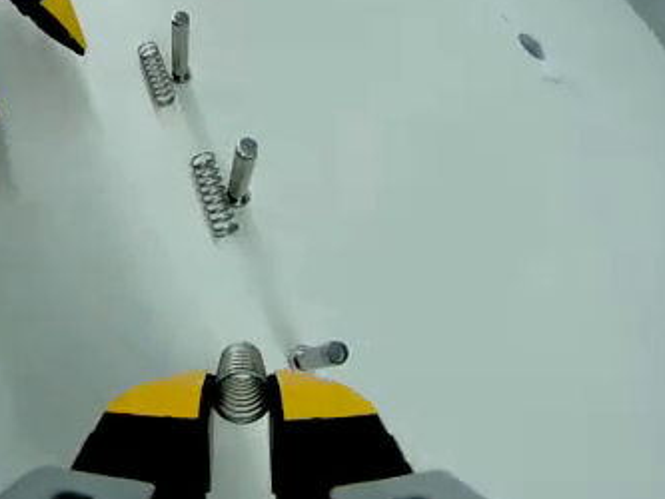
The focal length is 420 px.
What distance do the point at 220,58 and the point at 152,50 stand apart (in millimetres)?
52

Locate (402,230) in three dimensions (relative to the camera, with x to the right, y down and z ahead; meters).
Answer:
(0.047, -0.012, 0.279)

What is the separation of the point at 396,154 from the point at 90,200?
21.0cm

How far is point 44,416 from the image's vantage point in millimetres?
179

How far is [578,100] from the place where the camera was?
40.5cm

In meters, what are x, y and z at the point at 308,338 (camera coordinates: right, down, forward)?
(-0.012, 0.051, 0.239)

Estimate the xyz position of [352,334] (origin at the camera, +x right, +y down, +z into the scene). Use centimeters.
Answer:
(1.3, 5.0, 24.7)

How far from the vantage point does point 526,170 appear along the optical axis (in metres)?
0.336

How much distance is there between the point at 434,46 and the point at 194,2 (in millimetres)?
221

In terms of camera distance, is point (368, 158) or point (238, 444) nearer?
point (238, 444)

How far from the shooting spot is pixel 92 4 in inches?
10.45

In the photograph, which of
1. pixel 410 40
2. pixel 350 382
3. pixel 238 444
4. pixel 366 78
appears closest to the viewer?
pixel 238 444

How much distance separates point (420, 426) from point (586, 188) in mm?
274

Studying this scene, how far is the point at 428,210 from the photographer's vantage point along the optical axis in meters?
0.290

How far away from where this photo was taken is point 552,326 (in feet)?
0.968

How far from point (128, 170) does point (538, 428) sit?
1.105 feet

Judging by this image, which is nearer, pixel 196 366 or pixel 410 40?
pixel 196 366

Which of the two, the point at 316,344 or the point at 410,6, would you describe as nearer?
the point at 316,344

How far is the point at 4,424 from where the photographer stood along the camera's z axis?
16.9cm

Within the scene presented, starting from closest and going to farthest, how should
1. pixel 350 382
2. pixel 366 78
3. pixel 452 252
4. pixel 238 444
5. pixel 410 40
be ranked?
pixel 238 444
pixel 350 382
pixel 452 252
pixel 366 78
pixel 410 40

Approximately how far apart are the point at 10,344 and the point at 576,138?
50.2cm

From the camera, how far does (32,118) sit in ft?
0.733

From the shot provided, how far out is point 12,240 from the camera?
199 millimetres
